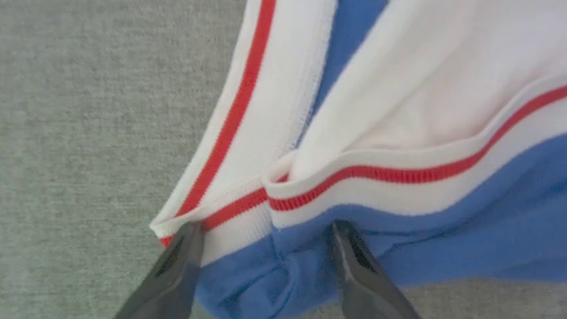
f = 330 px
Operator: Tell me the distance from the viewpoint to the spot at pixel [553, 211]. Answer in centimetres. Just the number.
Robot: 9.8
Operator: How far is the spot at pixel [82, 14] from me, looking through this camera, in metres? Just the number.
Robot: 0.100
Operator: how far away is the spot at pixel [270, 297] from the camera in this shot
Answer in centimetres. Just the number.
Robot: 9.3
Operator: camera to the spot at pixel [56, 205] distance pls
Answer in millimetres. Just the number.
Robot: 93
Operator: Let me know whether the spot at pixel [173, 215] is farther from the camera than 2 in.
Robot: yes
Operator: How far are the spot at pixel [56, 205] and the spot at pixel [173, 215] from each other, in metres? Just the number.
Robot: 0.035
